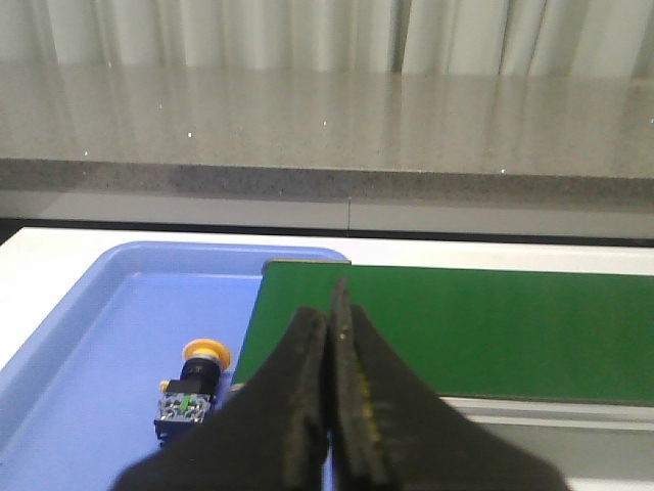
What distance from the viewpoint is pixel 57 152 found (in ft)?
2.036

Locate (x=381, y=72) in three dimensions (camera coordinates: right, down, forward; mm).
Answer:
(126, -352, 1175)

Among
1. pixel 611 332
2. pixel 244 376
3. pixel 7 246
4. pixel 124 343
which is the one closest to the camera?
pixel 244 376

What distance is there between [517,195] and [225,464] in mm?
600

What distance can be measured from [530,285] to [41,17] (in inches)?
46.75

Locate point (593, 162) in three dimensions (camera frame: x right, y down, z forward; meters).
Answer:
(0.327, -0.075, 0.623)

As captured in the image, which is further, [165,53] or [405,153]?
[165,53]

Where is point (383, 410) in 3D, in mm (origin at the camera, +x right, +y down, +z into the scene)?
(8, 26, 69)

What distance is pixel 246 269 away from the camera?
54.4 cm

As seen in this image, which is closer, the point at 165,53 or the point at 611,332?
the point at 611,332

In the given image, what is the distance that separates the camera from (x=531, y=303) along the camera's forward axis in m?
0.406

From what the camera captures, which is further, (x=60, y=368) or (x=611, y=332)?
(x=60, y=368)

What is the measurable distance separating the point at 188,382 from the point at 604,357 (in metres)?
0.294

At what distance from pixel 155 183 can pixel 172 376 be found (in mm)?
276

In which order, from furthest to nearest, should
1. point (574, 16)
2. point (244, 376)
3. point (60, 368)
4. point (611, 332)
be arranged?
point (574, 16), point (60, 368), point (611, 332), point (244, 376)

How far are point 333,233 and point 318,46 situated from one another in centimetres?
67.9

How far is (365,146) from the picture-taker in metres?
0.677

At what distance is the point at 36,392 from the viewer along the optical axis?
38.8 centimetres

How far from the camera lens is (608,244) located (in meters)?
0.635

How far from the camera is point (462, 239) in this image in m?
0.643

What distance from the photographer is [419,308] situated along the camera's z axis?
40.0cm

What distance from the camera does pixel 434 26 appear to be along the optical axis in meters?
1.133

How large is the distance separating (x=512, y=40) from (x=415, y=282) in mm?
908
